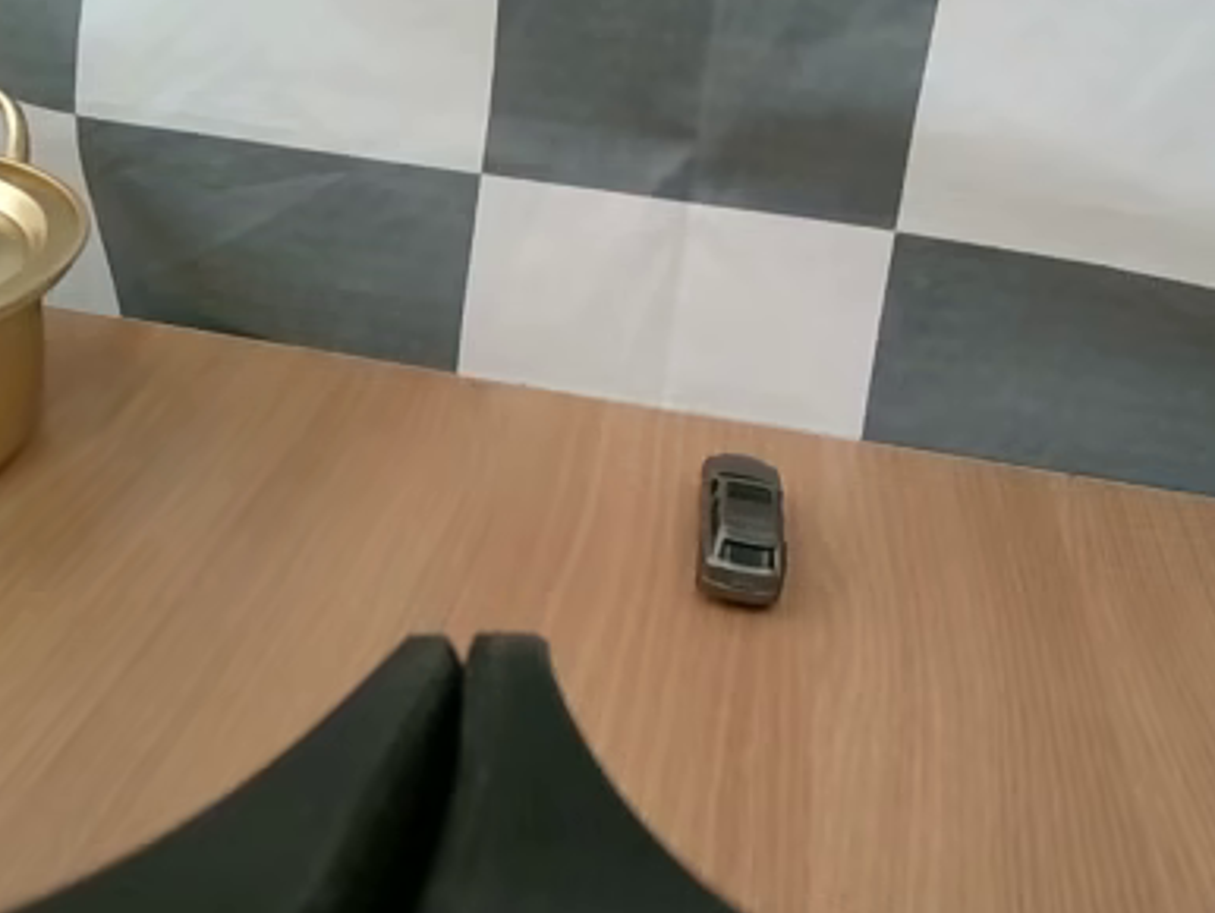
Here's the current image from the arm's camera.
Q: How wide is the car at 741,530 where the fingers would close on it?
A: 25 millimeters
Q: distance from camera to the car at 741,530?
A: 367 millimeters
